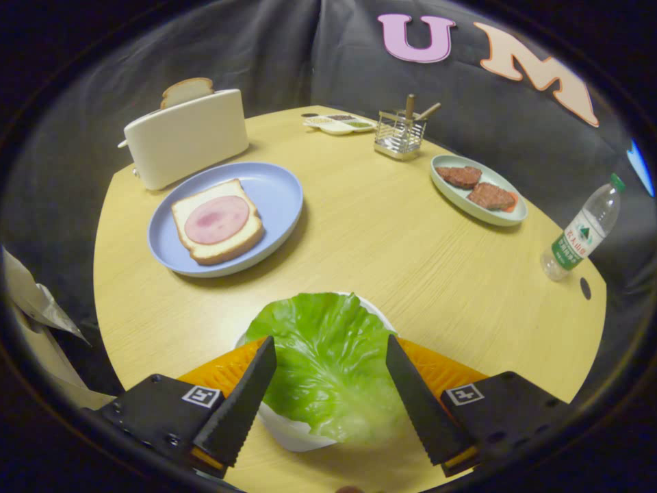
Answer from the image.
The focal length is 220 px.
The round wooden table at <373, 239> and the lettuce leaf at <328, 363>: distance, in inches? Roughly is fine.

7

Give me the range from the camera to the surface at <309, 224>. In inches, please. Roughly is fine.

11

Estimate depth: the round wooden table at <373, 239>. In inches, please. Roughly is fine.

11

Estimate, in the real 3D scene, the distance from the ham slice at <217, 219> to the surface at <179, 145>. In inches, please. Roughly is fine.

8

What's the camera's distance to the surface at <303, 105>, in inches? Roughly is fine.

32

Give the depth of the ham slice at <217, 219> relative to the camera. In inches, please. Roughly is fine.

9

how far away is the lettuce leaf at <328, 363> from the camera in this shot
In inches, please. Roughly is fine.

5

